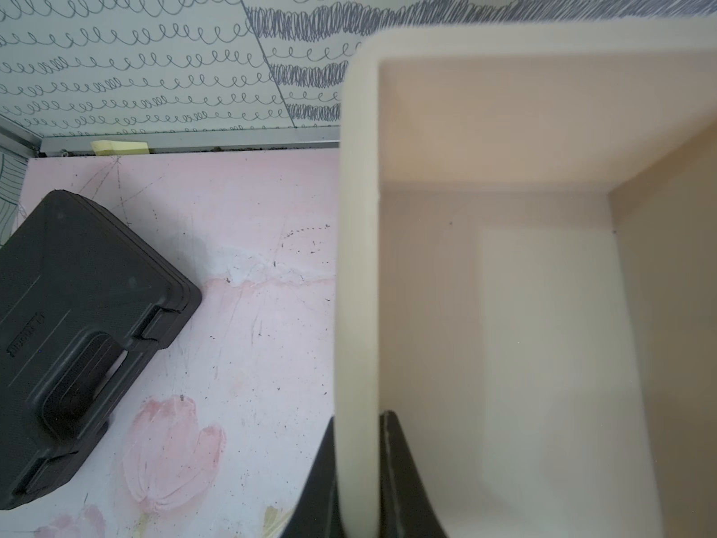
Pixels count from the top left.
Prompt: how far from the black case near column 75, row 296 are the gripper tips right now
Response: Approx. 34.1 cm.

